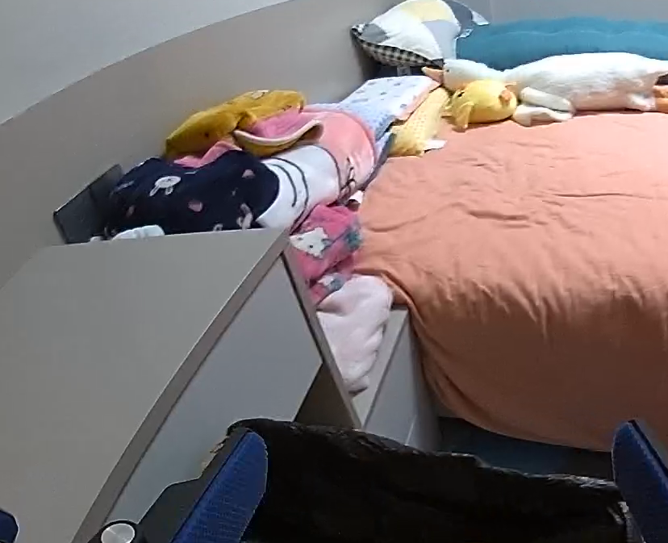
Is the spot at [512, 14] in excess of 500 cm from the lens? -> no
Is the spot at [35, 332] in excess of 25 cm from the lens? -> yes
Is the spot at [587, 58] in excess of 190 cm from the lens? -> no
